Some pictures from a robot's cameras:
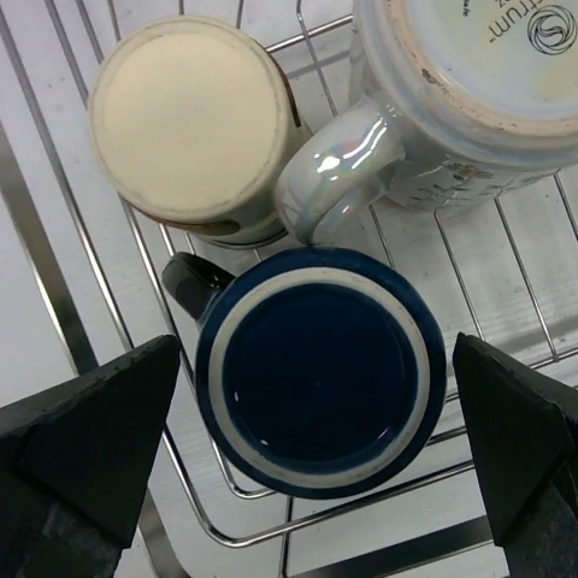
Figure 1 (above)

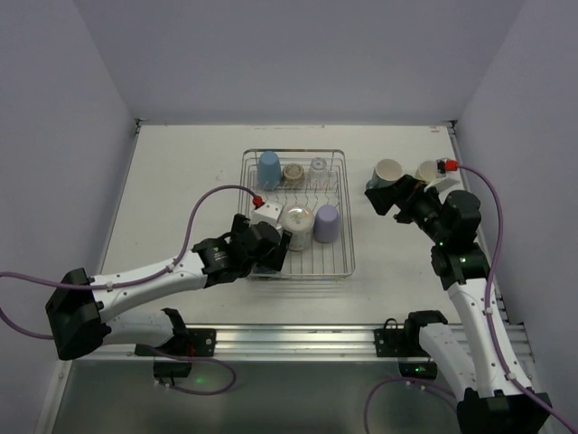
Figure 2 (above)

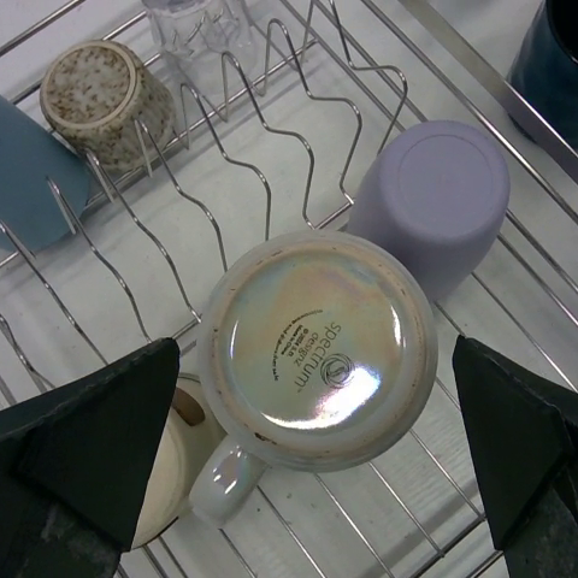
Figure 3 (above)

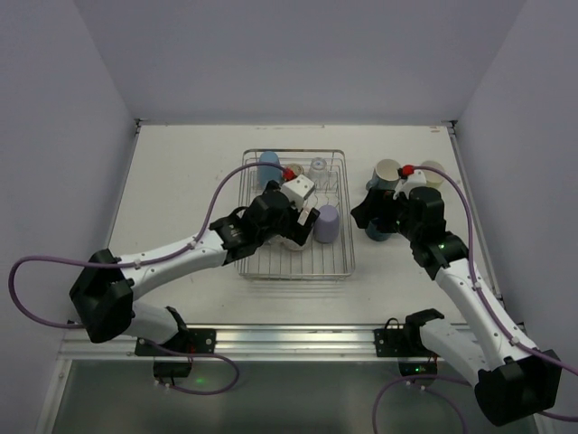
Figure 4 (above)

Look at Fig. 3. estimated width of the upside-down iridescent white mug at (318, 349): 8.3 cm
